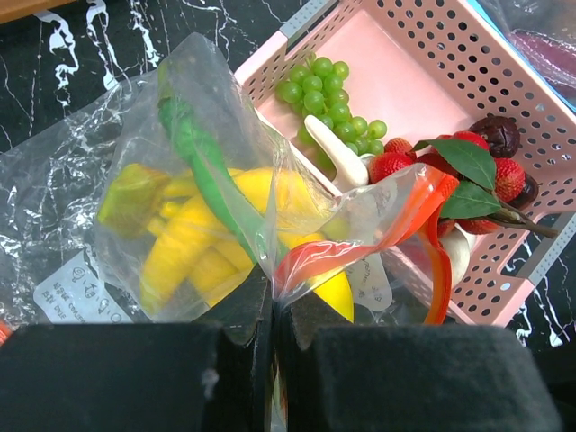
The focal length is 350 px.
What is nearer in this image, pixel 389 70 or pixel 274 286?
pixel 274 286

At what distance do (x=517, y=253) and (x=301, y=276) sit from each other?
37.2 cm

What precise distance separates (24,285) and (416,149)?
1.184 ft

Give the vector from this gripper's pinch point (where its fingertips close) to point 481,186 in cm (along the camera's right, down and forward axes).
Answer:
(15.2, -4.3, 11.4)

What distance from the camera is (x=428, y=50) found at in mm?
359

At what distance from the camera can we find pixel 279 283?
0.108 m

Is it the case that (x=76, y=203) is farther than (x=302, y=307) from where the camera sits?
Yes

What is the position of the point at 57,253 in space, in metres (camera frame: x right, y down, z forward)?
(-0.199, 0.031, 0.311)

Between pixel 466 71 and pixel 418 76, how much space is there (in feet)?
0.162

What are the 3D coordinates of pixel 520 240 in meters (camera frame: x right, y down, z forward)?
(0.228, 0.021, 0.333)

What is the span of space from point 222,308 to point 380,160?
0.240 m

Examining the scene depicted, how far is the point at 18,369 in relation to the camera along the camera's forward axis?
0.100 feet

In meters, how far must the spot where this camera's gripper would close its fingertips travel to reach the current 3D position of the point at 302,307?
0.061

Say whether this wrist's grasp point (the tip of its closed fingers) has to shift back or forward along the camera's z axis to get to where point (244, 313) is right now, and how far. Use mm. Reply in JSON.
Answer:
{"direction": "back", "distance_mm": 65}

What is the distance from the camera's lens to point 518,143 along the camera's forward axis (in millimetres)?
345

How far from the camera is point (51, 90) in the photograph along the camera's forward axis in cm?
32.1

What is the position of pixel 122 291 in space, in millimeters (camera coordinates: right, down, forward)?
(-141, 65, 313)

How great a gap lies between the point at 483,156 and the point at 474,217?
0.055m

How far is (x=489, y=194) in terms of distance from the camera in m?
0.254

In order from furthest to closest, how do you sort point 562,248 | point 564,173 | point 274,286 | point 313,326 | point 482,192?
point 564,173 → point 562,248 → point 482,192 → point 274,286 → point 313,326

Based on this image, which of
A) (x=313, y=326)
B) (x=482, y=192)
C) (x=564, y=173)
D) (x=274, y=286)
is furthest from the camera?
(x=564, y=173)

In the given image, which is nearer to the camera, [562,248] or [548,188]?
[562,248]

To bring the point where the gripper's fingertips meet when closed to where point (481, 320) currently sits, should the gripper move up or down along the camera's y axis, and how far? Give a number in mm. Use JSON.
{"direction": "down", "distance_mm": 67}

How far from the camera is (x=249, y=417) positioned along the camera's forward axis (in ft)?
0.203

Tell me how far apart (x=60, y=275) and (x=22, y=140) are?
0.127 metres

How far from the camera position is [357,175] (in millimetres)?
301

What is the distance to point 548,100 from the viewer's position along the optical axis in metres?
0.311
